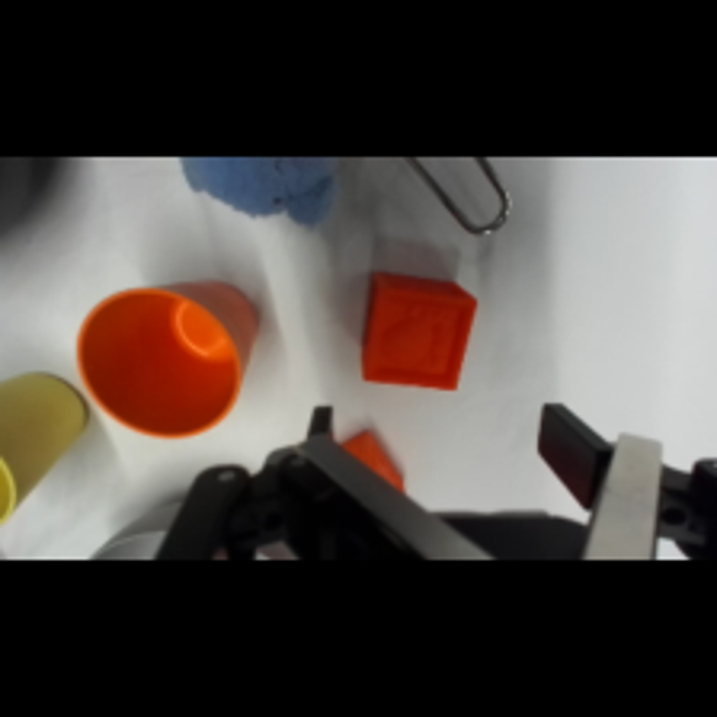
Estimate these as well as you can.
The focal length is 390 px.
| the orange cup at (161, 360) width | 0.09 metres. |
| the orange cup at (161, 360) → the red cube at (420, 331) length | 0.16 metres. |
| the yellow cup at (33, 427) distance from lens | 0.23 metres. |
